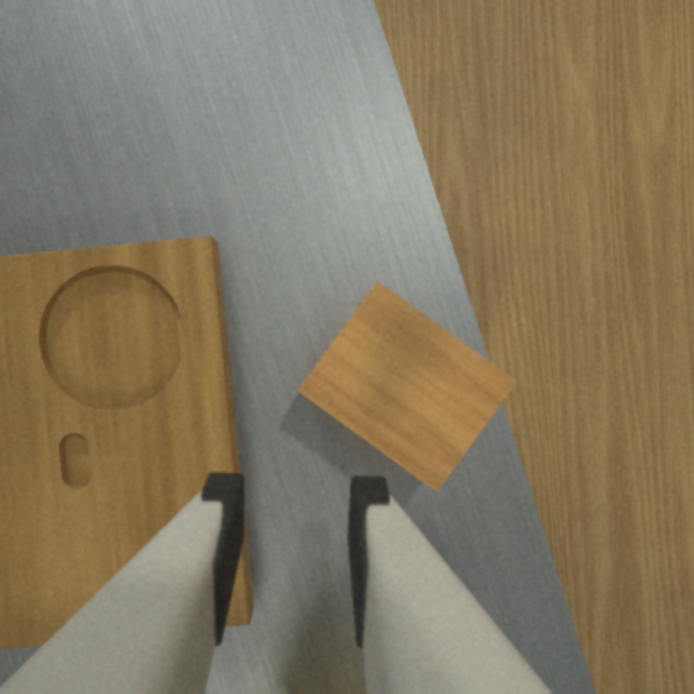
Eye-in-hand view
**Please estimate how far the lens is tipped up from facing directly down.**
Roughly 3°

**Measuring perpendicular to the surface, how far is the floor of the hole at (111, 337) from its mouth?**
Roughly 0.5 centimeters

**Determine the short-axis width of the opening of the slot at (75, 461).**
Roughly 1.0 centimeters

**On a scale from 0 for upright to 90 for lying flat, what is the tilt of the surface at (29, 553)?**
Roughly 90°

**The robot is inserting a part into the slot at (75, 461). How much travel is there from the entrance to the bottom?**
Roughly 0.4 centimeters

